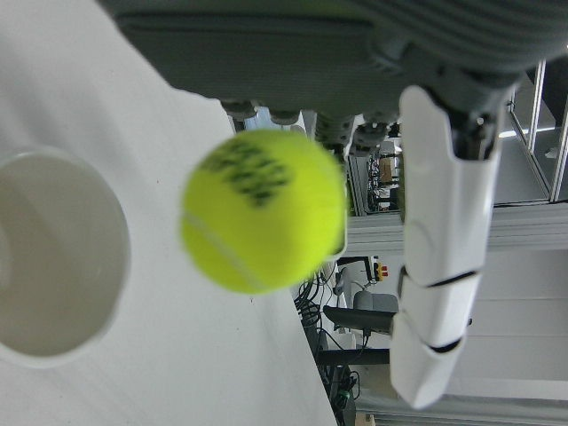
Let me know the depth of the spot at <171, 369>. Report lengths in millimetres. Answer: Depth: 410 millimetres.
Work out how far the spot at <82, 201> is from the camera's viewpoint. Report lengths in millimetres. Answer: Close to 218 millimetres.
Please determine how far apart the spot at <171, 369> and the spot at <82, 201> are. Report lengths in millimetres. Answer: Roughly 253 millimetres.
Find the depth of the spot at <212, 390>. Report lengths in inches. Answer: Depth: 19.1 inches.
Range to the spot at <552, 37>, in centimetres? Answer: About 6.1 centimetres.
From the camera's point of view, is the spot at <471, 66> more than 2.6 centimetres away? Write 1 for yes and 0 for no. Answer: 1
